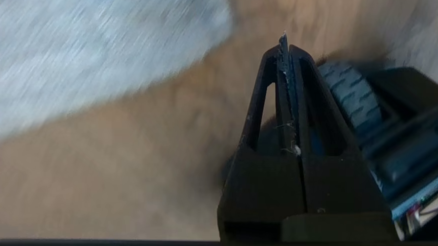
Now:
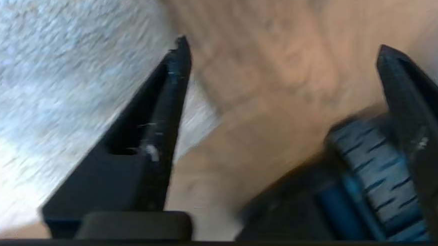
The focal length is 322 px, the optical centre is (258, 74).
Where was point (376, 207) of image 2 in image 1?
[352, 116]
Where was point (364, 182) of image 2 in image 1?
[342, 99]
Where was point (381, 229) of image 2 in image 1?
[357, 133]
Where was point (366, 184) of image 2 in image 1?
[343, 100]
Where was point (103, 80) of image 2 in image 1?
out of view
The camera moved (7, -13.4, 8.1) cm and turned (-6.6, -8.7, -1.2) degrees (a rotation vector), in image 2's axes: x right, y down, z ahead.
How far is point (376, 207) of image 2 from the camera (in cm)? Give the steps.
In image 1: (352, 116)
Lens distortion: small
Corrected for the turn = (352, 116) rotated by (6.6, 8.7, 1.2) degrees = (406, 83)
Parallax in y = 83 - 207 = -124 px
Pixels from centre = 83 - 74 = 9 px
Depth = (focal length * move down - pixels from centre * move ahead) / parallax = (322 * (-13.4) - 9 * 8.1) / (-124) = (-4314.8 - 72.9) / (-124) = -4387.7 / (-124) = 35.4 cm
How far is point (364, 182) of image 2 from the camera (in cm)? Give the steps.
In image 1: (342, 99)
Lens distortion: small
Corrected for the turn = (342, 99) rotated by (6.6, 8.7, 1.2) degrees = (396, 64)
Parallax in y = 64 - 182 = -118 px
Pixels from centre = 64 - 74 = -10 px
Depth = (focal length * move down - pixels from centre * move ahead) / parallax = (322 * (-13.4) - (-10) * 8.1) / (-118) = (-4314.8 - (-81)) / (-118) = -4233.8 / (-118) = 35.9 cm
